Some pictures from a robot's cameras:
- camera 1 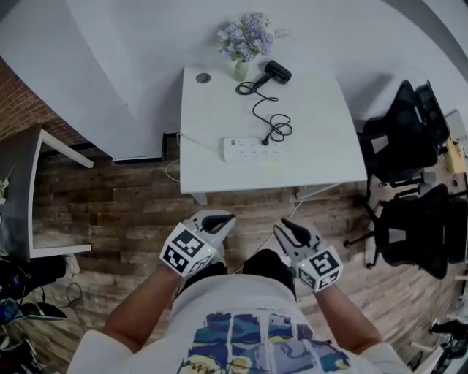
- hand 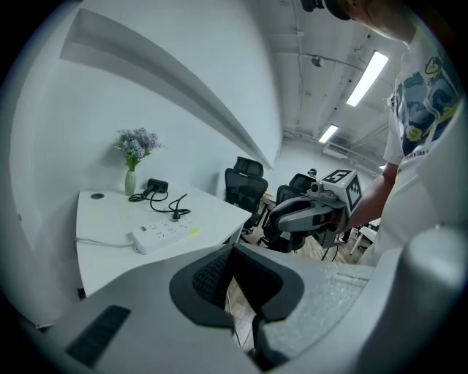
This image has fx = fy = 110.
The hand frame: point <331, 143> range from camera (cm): 336
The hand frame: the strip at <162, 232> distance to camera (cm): 29
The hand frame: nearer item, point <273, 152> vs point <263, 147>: point <263, 147>
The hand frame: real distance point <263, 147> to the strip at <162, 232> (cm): 238
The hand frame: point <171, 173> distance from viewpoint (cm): 77
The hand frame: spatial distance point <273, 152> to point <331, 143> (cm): 250
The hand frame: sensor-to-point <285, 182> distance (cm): 463
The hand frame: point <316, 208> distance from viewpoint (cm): 18
